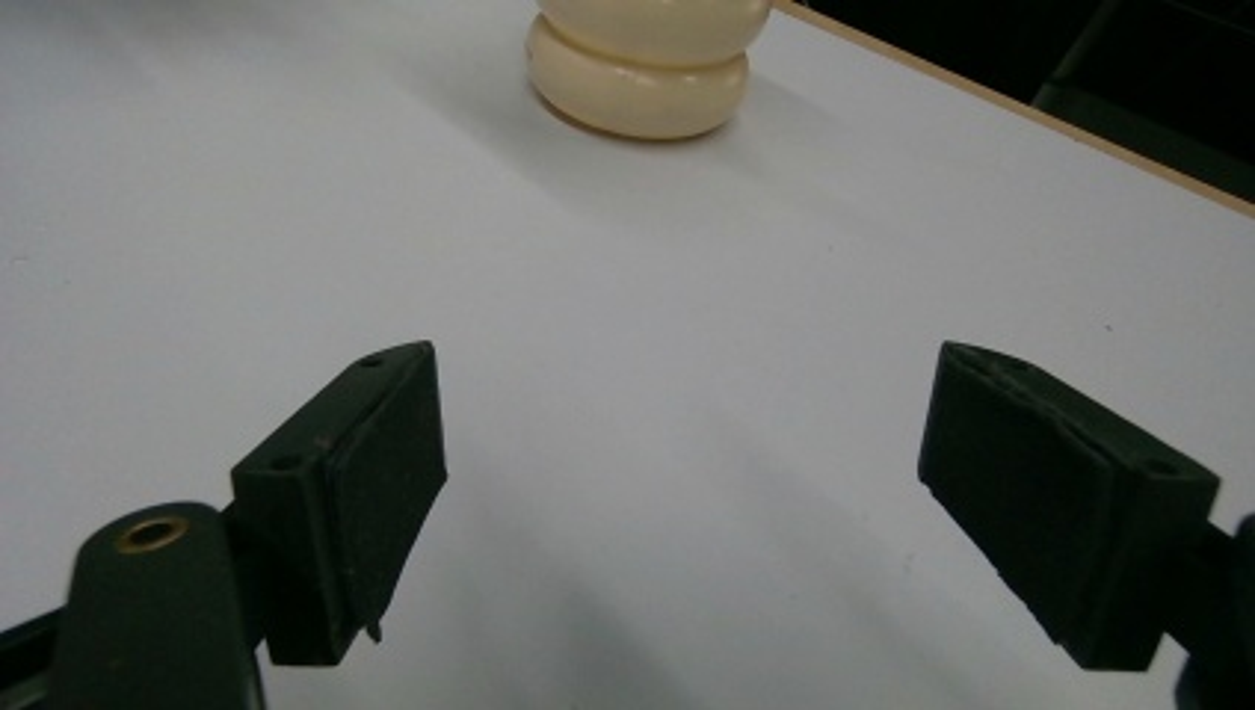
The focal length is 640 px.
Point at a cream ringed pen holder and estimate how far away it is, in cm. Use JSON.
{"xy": [637, 66], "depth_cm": 25.6}
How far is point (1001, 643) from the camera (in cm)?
14.7
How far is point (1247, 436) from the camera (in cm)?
20.9
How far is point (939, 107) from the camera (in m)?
0.362
